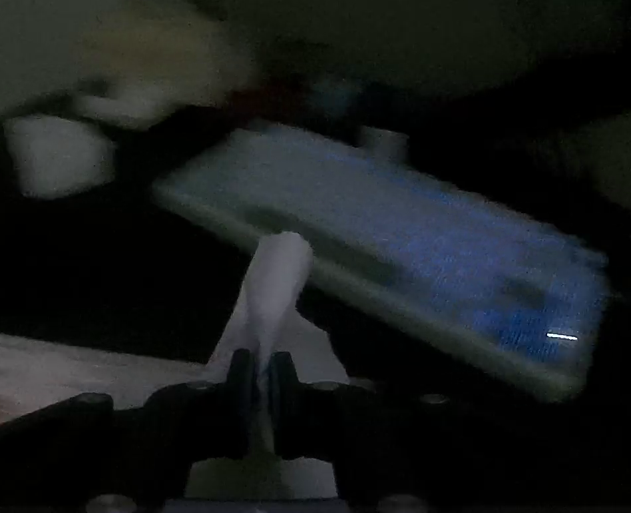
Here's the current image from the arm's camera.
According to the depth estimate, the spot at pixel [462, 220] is 35 cm from the camera.
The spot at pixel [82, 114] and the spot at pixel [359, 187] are 34 cm apart.
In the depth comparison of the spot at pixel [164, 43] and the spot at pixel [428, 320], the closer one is the spot at pixel [428, 320].
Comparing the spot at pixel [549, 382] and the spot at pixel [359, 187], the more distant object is the spot at pixel [359, 187].
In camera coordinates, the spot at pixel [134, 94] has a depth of 51 cm.
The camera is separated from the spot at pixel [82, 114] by 51 cm.
